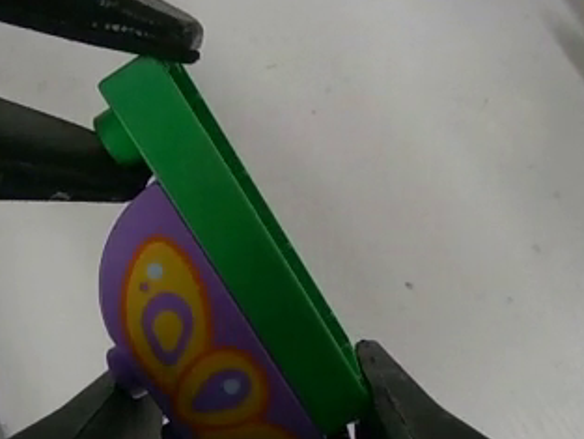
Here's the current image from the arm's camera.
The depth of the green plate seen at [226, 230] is 108 millimeters.
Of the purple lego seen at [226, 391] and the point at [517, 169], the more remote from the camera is the point at [517, 169].
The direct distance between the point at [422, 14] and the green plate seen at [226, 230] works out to 211 millimeters.
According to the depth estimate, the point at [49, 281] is 359 millimeters from the camera.
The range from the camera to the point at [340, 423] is 113 millimeters.
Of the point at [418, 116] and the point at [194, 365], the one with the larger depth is the point at [418, 116].
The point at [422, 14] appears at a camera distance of 292 millimeters.
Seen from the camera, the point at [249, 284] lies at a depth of 109 millimeters.
